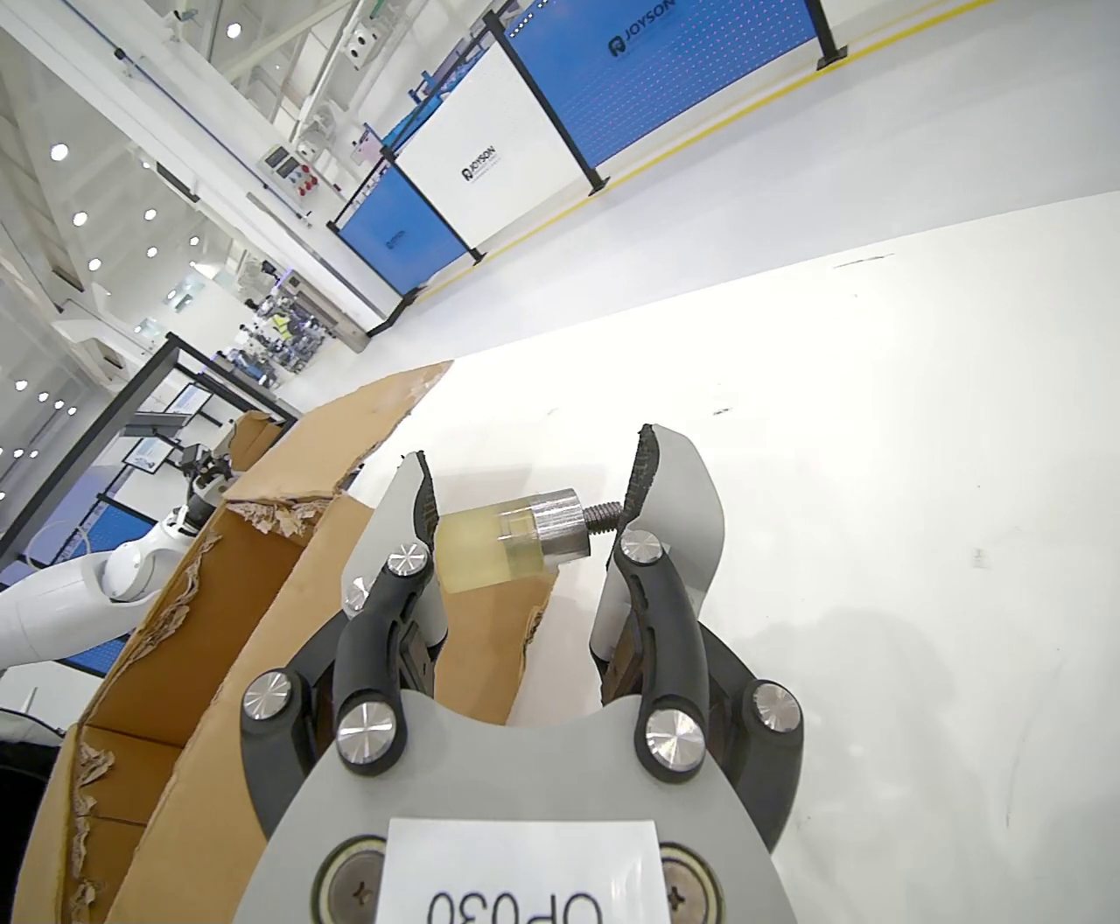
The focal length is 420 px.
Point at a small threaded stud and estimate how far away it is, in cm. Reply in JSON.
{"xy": [527, 536], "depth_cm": 11.9}
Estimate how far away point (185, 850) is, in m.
0.145
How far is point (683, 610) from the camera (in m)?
0.075
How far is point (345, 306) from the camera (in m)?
4.391
